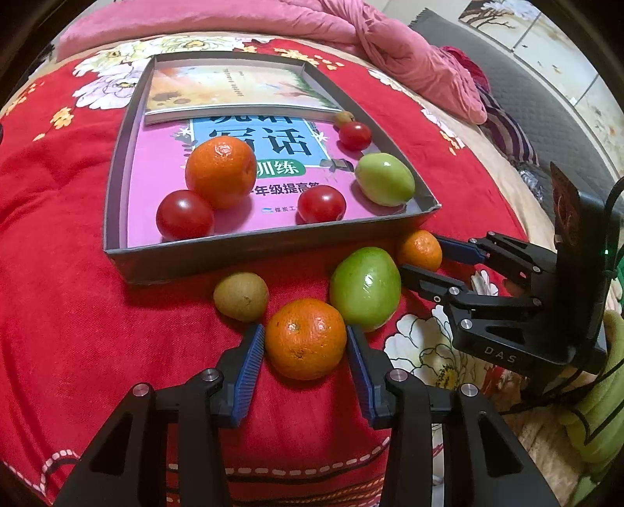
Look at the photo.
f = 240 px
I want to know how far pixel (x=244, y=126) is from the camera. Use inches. 7.0
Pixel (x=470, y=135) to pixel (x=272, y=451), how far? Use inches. 32.8
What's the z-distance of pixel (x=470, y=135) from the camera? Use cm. 52.5
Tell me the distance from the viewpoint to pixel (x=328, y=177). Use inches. 7.2
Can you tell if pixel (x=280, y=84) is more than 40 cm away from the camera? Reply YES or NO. NO.
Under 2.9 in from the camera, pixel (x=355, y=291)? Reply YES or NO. NO.
